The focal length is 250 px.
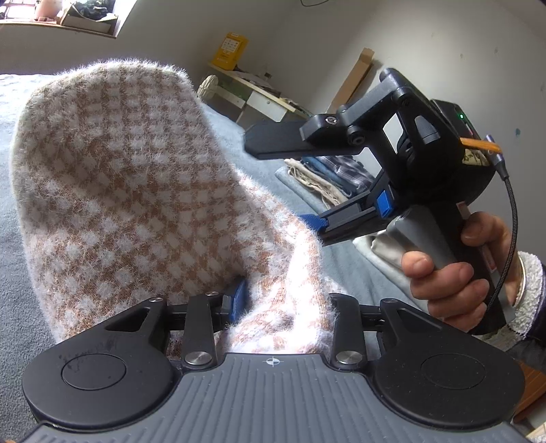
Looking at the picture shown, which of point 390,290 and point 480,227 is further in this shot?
point 390,290

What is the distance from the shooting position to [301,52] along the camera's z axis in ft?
5.50

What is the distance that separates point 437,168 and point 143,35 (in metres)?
1.67

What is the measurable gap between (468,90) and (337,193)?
5.290 ft

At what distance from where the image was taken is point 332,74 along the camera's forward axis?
162.9cm

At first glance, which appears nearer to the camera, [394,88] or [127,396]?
[127,396]

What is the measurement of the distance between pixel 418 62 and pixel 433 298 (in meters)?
1.94

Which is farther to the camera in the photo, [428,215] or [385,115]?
[428,215]

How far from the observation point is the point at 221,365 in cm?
5.6

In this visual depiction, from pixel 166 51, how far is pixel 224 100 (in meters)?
0.53

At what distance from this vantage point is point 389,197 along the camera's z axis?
15.4 cm

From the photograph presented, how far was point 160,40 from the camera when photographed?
1154 millimetres

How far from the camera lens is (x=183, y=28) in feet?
3.92

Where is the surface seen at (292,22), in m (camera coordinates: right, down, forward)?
(0.158, -1.687, 1.635)

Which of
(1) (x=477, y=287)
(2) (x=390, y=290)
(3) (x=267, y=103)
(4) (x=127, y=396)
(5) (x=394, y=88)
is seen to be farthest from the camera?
(3) (x=267, y=103)

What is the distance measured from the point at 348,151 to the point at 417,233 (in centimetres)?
7.6

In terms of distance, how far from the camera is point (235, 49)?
1.42 m

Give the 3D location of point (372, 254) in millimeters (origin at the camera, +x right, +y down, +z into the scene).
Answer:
(232, 70, 574)

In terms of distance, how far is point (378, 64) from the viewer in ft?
4.84

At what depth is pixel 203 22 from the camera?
125.6 cm

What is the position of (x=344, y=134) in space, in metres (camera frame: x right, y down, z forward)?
(0.036, -0.047, 0.123)

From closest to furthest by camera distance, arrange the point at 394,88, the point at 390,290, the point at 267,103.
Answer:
the point at 394,88, the point at 390,290, the point at 267,103

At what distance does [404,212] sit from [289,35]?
2164mm
